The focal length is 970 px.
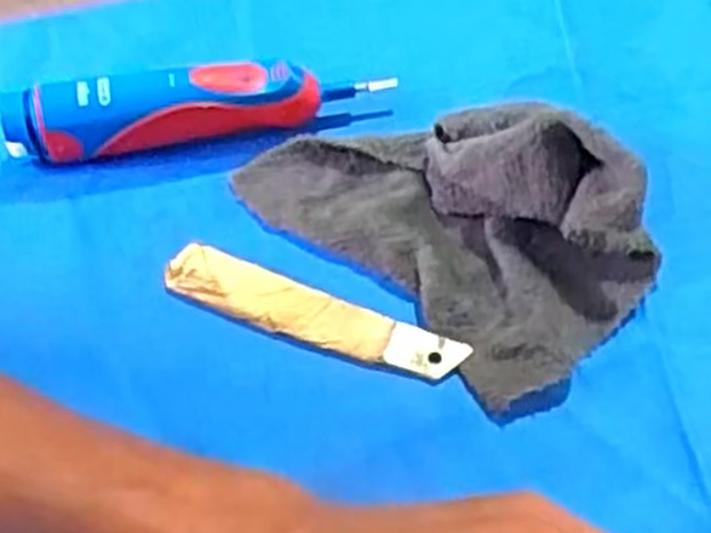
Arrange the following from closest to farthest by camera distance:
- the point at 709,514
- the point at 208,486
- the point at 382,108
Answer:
the point at 208,486 < the point at 709,514 < the point at 382,108

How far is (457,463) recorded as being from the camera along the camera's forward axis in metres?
0.35

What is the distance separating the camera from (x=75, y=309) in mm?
380

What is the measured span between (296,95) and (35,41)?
0.14m

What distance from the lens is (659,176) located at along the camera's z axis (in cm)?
40.7

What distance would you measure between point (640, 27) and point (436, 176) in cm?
12.5

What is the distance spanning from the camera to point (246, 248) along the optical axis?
1.296 feet

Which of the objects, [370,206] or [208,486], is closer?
[208,486]

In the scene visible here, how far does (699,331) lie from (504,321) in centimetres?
7.6

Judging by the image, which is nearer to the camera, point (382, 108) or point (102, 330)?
point (102, 330)

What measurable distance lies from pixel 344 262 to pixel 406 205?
34 mm

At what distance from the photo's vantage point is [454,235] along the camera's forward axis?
0.40m

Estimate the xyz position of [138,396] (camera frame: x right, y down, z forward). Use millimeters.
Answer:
(-81, 49, 357)

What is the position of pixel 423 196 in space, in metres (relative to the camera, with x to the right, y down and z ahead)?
(0.027, -0.028, 0.400)

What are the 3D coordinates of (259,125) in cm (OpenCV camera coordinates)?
(-4.0, -5.9, 40.6)

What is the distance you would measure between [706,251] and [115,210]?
0.24 metres

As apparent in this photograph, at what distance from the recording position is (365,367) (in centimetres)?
36.7

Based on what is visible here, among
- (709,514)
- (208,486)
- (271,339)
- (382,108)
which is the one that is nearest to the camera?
(208,486)

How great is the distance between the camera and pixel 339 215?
0.39 meters

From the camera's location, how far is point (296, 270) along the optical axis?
1.281 feet

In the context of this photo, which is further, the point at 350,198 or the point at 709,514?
the point at 350,198

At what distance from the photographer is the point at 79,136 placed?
392 millimetres

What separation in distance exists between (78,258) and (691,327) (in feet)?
0.80
